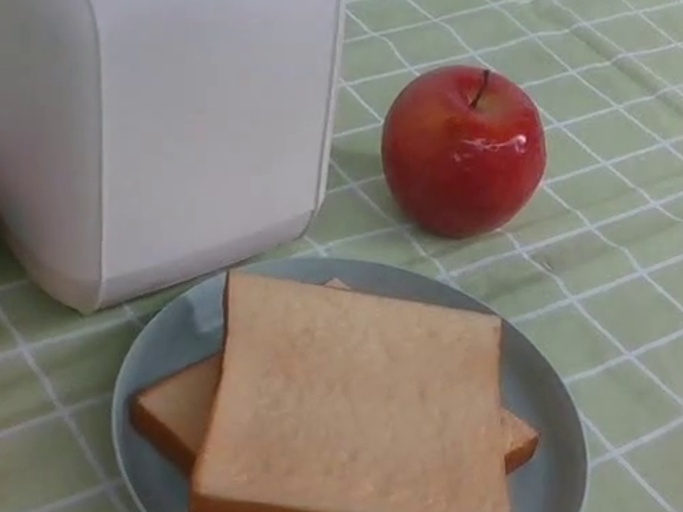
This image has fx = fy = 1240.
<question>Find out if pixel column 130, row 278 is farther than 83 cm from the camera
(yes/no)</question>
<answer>No.</answer>
